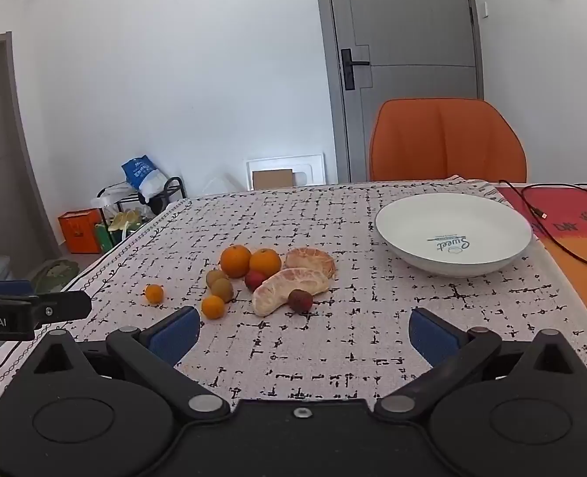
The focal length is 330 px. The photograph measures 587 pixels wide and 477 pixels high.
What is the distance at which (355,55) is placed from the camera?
156.1 cm

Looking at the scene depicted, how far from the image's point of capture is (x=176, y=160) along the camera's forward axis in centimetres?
202.6

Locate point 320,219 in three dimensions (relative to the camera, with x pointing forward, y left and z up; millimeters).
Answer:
(522, -43, 30)

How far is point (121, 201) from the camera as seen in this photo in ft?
6.817

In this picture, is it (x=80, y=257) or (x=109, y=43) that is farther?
(x=80, y=257)

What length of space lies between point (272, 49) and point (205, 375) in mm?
1806

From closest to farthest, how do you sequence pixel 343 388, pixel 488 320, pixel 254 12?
pixel 343 388 < pixel 488 320 < pixel 254 12

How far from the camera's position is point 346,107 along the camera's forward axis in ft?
5.590

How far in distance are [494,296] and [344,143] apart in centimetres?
162.0

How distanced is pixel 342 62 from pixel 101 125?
171.0cm

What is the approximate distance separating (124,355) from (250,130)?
1.927 meters

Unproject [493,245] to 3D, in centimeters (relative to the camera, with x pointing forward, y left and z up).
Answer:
(36.5, -25.7, -1.0)

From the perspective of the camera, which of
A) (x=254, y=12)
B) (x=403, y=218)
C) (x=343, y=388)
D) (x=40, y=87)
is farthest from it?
(x=40, y=87)

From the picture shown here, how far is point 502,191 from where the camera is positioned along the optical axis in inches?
21.10

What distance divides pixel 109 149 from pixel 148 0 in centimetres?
109.9

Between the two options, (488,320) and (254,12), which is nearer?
(488,320)

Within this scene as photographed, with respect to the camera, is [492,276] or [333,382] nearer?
[333,382]

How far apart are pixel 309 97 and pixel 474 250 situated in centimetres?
157.8

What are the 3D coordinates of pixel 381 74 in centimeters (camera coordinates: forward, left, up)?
(158.5, -47.7, 89.5)

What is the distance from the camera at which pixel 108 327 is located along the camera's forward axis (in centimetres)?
33.0

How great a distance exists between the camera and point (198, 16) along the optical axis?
1.578 metres

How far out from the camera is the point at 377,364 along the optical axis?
251mm

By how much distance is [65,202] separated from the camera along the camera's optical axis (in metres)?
2.329
